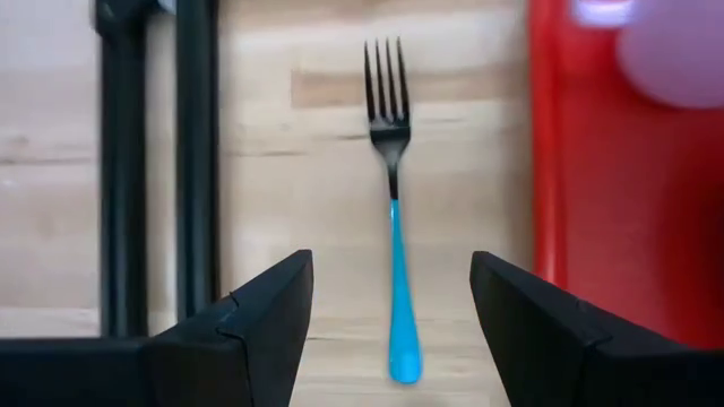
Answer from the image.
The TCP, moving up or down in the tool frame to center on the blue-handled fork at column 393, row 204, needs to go 2 cm down.
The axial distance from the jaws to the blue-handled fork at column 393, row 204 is 12 cm.
